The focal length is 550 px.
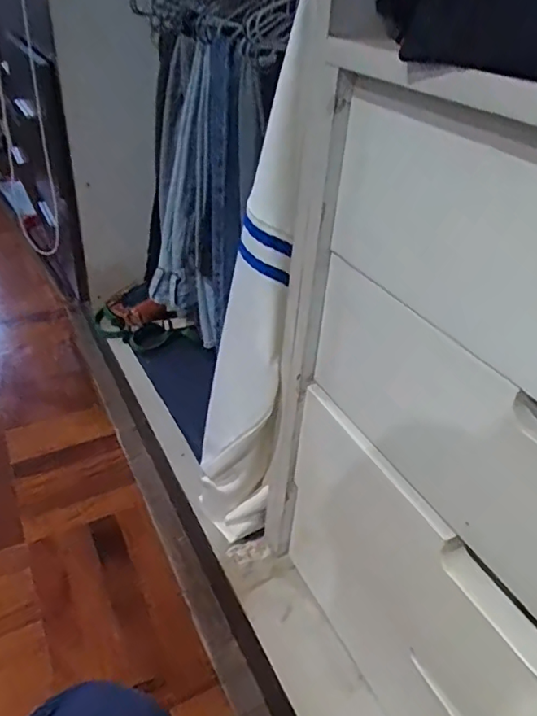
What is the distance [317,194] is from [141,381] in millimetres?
788

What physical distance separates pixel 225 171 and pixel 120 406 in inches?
24.36

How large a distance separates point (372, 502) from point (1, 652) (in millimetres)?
591

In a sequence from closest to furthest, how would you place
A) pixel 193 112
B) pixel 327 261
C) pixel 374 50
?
pixel 374 50 < pixel 327 261 < pixel 193 112

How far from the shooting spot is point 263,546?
30.90 inches

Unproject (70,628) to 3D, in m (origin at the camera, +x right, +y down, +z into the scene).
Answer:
(-0.295, 0.402, 0.826)

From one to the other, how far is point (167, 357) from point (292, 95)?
73.4 centimetres

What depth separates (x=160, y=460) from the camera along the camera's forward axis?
1110mm

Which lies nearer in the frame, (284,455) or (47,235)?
(284,455)

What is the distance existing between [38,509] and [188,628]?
1.242 ft

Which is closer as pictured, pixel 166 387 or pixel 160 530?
pixel 160 530

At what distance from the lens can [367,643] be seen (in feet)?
2.145

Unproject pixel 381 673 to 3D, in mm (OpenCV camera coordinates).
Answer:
(130, 363, 638)

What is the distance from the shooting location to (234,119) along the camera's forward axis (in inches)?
30.14

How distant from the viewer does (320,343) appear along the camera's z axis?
56.0 cm

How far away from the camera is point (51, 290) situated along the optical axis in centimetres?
159.2

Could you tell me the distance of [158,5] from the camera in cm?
83.0

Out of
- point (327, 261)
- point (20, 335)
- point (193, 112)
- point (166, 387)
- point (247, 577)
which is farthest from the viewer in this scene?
point (20, 335)

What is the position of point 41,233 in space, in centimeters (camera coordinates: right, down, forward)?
(-59.1, -32.5, 144.6)

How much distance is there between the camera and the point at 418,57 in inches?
13.06

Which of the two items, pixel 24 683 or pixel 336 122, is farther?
pixel 24 683

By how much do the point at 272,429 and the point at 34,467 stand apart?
25.22 inches

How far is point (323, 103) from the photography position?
0.445m
